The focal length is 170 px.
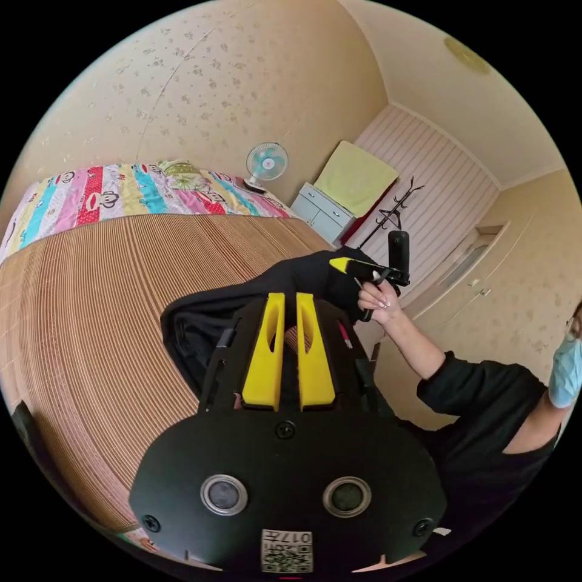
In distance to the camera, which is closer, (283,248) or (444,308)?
(283,248)

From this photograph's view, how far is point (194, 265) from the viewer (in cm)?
58.0

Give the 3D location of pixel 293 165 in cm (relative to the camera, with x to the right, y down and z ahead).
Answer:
(-0.9, -187.9, 200.6)

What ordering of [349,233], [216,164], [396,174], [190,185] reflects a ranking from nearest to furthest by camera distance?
[190,185], [216,164], [396,174], [349,233]

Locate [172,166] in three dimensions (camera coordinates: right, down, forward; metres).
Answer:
(-0.956, -1.036, 0.894)

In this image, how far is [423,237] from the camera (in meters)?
2.35

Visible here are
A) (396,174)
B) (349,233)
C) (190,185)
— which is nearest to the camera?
(190,185)

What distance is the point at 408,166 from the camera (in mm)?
1958

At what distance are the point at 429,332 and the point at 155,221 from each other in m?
2.37

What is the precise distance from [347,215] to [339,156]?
107.4 centimetres

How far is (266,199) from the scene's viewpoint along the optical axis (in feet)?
5.14

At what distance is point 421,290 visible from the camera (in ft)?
8.72

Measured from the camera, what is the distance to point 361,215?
2.45 meters

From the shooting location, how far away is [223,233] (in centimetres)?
82.1

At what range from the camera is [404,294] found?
290.9 centimetres

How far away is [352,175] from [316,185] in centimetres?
62.9

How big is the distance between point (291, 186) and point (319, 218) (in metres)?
0.68

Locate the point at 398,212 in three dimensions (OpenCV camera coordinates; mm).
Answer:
(1736, -1423, 2322)

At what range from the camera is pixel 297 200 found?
2578mm

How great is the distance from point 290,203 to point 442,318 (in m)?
2.74

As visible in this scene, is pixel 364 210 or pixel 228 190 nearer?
pixel 228 190

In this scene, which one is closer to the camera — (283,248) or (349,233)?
(283,248)

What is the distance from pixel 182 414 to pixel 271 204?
171.6 centimetres
